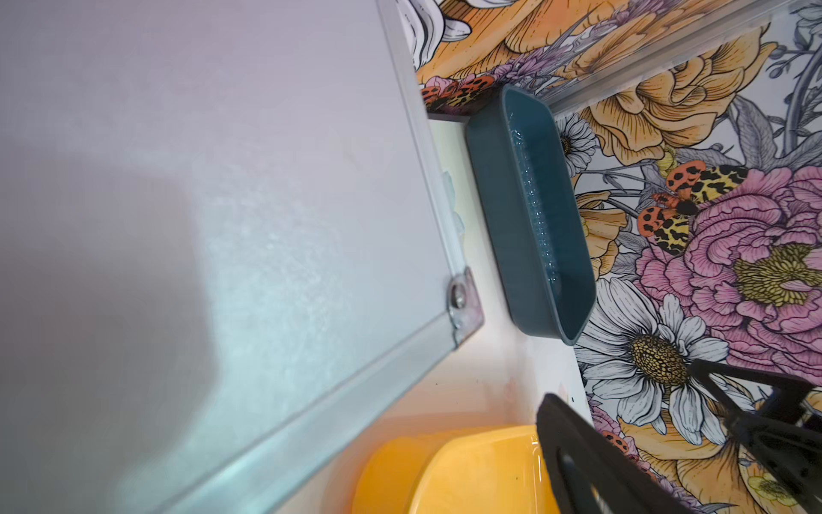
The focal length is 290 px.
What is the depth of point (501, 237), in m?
0.41
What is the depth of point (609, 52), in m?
0.44
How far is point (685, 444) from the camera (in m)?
0.59
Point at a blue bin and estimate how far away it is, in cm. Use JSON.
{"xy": [520, 238], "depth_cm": 38.7}
